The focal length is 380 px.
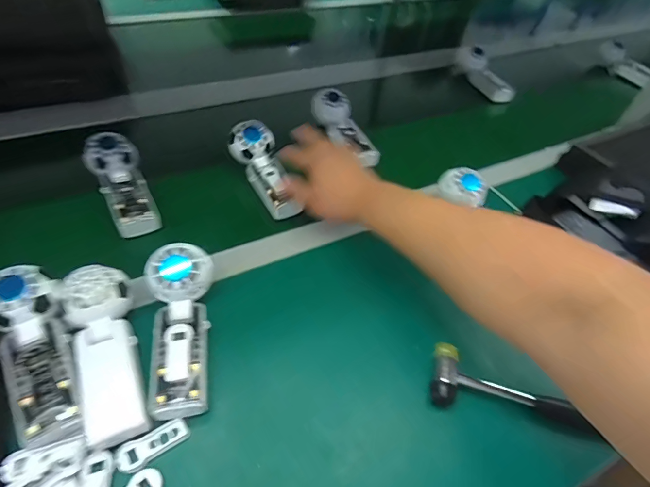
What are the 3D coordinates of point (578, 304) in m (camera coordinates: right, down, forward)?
(0.187, 0.045, 0.282)

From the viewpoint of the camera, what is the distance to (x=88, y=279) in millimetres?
369

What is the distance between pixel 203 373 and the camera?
36.3 cm

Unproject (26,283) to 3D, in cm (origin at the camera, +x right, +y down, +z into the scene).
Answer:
(-28.1, 3.7, 36.1)

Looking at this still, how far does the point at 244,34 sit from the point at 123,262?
846 mm

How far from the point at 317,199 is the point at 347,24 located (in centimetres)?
86.1

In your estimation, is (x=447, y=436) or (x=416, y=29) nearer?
(x=447, y=436)

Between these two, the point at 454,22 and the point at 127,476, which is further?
the point at 454,22

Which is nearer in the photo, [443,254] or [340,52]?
[443,254]

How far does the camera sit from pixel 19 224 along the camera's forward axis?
48.4cm

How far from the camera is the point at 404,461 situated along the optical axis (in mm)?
352

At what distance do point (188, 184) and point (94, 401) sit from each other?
0.371m

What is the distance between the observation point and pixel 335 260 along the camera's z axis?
451 mm

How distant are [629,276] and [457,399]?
0.618ft

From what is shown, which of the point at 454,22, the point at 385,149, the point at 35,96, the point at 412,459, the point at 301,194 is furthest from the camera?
the point at 454,22

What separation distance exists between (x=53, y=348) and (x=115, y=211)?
184mm

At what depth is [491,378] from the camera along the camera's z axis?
41.8 centimetres

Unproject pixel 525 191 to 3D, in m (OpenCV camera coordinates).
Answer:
(0.344, -0.089, 0.659)

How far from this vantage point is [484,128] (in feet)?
2.925

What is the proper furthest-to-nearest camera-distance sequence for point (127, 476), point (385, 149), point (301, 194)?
1. point (385, 149)
2. point (301, 194)
3. point (127, 476)

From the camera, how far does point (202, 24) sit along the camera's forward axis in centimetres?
106.9

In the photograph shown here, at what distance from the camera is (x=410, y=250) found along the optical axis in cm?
40.6

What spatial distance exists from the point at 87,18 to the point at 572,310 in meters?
0.923
